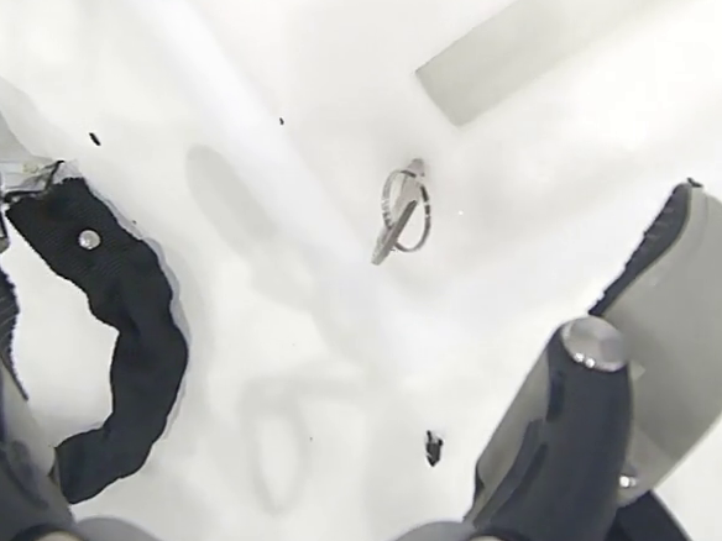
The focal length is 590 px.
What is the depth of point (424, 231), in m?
0.20
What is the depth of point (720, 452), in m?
0.20
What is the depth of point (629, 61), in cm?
14.2
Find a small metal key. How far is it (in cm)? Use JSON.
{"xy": [401, 210], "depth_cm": 20.5}
